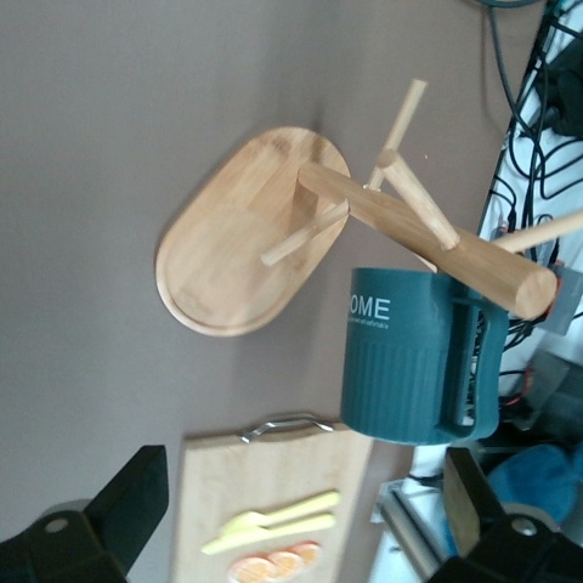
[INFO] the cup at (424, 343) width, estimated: 8.8 cm
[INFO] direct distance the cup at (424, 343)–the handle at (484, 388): 3.9 cm
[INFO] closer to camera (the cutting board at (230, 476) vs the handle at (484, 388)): The handle
